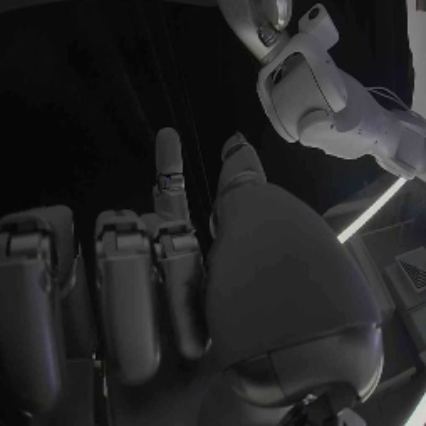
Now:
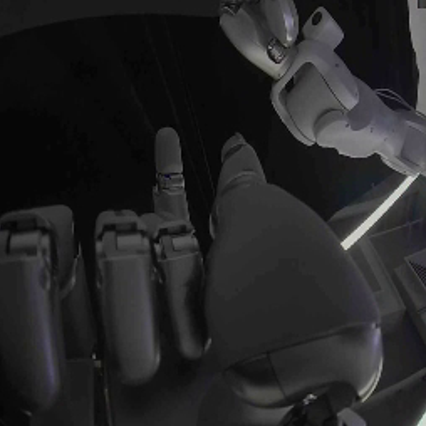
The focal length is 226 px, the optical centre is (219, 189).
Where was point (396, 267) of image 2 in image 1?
[387, 266]
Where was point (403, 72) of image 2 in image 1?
[399, 73]
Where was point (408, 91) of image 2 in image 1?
[404, 92]
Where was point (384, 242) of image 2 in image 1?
[375, 241]
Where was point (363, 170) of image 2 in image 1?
[355, 170]
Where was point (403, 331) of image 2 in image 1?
[392, 330]
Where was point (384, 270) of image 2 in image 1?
[375, 269]
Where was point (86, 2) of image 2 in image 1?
out of view
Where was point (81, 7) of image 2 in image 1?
out of view
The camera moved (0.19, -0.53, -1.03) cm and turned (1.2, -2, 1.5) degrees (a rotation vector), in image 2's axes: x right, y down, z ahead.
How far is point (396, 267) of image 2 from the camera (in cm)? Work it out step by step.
Same point in image 1: (387, 266)
Lens distortion: too large to triangulate
Depth by eye ≈ 214.1 cm
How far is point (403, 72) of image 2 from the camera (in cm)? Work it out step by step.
Same point in image 1: (399, 73)
Lens distortion: too large to triangulate
Depth by eye ≈ 129.3 cm
